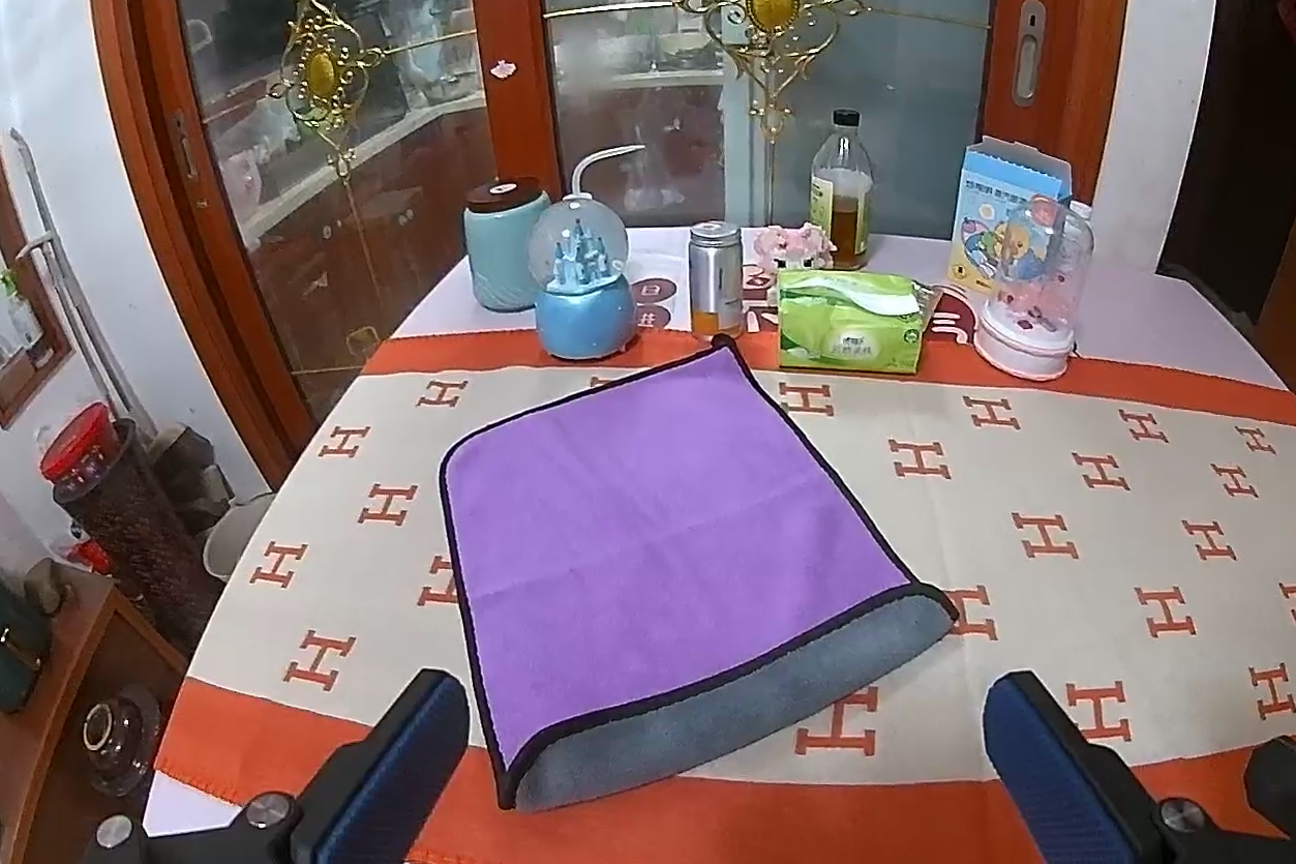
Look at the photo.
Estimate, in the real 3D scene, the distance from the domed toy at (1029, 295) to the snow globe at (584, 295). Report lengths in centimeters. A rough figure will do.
43 cm
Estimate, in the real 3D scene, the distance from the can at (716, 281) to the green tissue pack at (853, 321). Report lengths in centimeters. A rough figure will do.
14 cm
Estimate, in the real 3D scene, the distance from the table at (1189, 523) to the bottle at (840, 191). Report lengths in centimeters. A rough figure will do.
52 cm
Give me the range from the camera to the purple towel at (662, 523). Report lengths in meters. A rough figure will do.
0.45 m
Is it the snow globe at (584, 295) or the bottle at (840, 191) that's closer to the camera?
The snow globe
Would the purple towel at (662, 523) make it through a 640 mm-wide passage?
Yes
